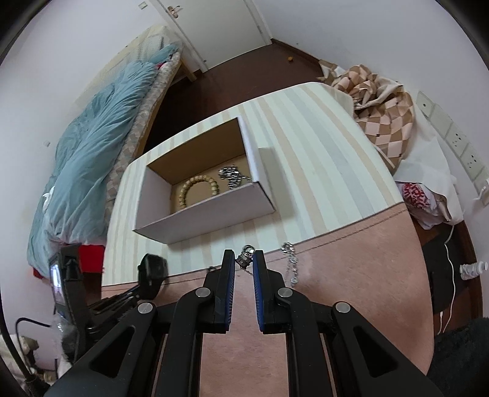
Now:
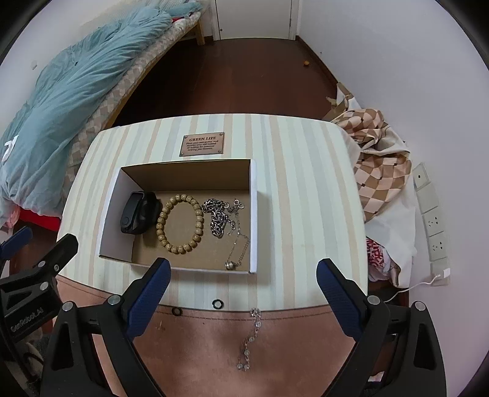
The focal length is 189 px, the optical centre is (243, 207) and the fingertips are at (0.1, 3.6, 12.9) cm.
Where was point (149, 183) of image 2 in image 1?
[172, 174]
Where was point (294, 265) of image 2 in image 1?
[312, 191]
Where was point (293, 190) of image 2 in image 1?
[290, 135]
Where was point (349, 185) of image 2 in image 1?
[340, 115]
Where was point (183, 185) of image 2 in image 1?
[198, 166]
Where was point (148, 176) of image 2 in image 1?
[168, 166]
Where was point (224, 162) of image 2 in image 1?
[218, 128]
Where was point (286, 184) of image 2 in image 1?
[283, 134]
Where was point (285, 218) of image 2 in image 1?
[290, 157]
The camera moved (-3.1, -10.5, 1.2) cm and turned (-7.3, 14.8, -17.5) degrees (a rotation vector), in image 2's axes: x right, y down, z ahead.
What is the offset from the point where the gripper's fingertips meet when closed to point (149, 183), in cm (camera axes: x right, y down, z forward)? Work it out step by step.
Same point in image 1: (172, 174)
Lens distortion: small
With the camera's turn undone = (172, 174) rotated by (7.3, -14.8, 17.5) degrees = (126, 110)
Parallax in y = 110 - 183 = -73 px
Pixels from centre = 110 - 207 = -97 px
Depth = (focal length * move down - pixels from centre * move ahead) / parallax = (189 * (-10.5) - (-97) * 1.2) / (-73) = (-1984.5 - (-116.4)) / (-73) = -1868.1 / (-73) = 25.6 cm
Right of the camera ≈ -14.0 cm
Down from the camera ≈ -3.5 cm
From the fingertips = (right, down, depth) - fingertips = (-14.0, -3.5, 25.6) - (0.1, 3.6, 12.9) = (-14.1, -7.1, 12.7) cm
If I closed now, would that point be between the fingertips? no
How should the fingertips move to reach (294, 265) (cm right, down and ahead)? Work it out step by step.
Same point in image 1: (312, 191)
Lens distortion: small
With the camera's turn undone = (312, 191) rotated by (7.3, -14.8, 17.5) degrees = (267, 182)
Parallax in y = 182 - 265 = -83 px
Pixels from centre = 182 - 207 = -25 px
Depth = (focal length * move down - pixels from centre * move ahead) / parallax = (189 * (-10.5) - (-25) * 1.2) / (-83) = (-1984.5 - (-30)) / (-83) = -1954.5 / (-83) = 23.5 cm
Right of the camera ≈ 6.8 cm
Down from the camera ≈ 7.6 cm
From the fingertips = (right, down, depth) - fingertips = (6.8, 7.6, 23.5) - (0.1, 3.6, 12.9) = (6.7, 4.0, 10.6) cm
If I closed now, would that point be between the fingertips? no
